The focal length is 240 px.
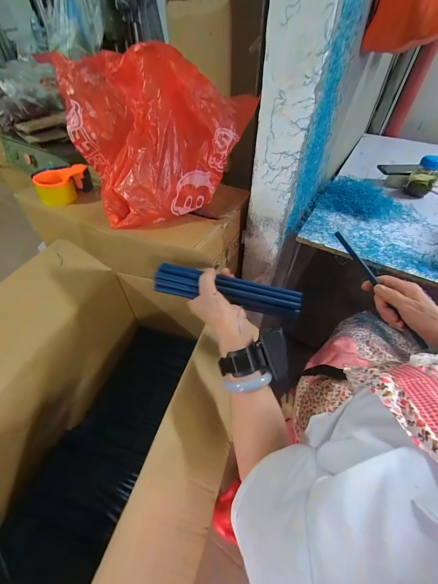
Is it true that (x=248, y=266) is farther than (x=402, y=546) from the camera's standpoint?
Yes

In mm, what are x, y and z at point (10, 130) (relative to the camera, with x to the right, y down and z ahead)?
(-645, -500, 749)

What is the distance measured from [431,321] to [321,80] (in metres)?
0.449

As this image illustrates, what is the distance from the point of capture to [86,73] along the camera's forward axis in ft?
1.671

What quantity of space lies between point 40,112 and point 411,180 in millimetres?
1247

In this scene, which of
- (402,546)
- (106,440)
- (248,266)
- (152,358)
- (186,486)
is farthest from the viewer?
(248,266)

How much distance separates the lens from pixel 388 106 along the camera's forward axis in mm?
1189

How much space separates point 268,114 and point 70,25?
0.770 meters

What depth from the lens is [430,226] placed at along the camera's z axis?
2.319 ft

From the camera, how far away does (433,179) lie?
2.629ft

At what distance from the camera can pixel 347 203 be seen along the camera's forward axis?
2.446 ft

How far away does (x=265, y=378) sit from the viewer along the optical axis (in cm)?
33.7

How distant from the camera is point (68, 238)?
625 millimetres

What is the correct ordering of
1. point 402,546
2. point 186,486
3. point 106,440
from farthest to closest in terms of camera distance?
1. point 106,440
2. point 186,486
3. point 402,546

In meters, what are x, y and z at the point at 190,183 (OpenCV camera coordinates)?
(-0.069, -0.264, 0.588)

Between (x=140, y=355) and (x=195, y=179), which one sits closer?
(x=195, y=179)

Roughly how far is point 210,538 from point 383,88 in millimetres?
1915

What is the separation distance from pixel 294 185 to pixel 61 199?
1.934 feet

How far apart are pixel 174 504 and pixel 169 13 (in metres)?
1.110

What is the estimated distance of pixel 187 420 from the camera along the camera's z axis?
380 mm

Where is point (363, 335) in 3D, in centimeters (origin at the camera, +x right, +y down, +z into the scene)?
(34.3, 10.3, 57.3)

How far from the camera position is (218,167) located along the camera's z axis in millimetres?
614

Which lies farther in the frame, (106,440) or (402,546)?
(106,440)
